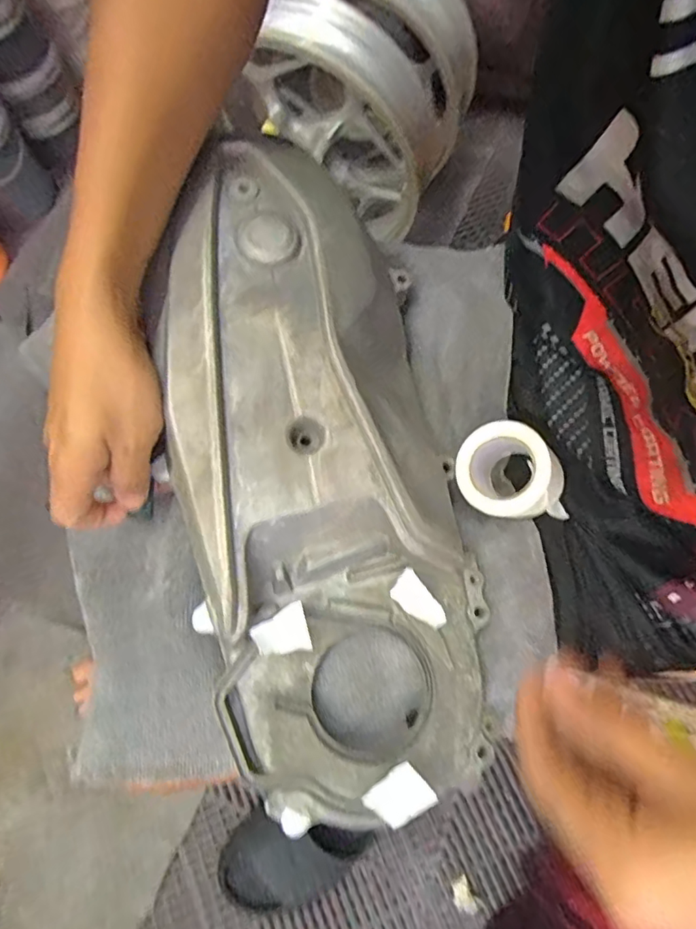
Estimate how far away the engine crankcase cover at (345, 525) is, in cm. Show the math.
Edges: (221, 141), (393, 830)
Physical size: about 42.4 cm
Apparent size = sqrt((393 - 221)^2 + (830 - 141)^2) = 710 px
Focal length: about 530 px
Depth = focal length * physical size / apparent size = 530 * 42.4 / 710 = 31.7 cm
